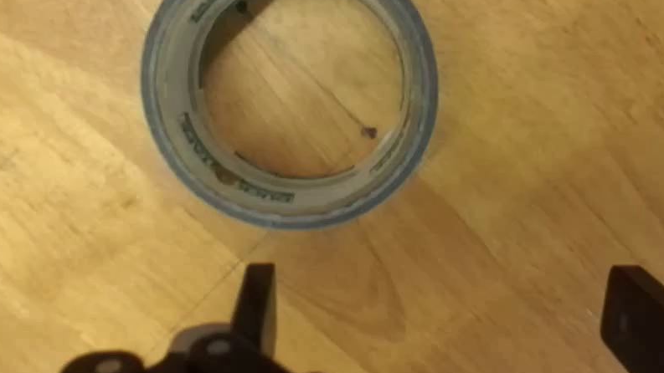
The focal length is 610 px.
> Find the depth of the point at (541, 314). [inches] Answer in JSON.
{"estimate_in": 10.0}
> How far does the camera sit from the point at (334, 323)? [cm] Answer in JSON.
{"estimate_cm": 25.9}
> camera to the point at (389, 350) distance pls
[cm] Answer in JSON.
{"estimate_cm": 26.0}
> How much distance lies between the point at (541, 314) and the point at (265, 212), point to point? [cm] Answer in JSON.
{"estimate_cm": 12.9}
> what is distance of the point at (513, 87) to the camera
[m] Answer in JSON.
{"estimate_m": 0.233}
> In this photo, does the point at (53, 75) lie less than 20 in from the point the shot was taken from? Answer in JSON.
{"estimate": true}
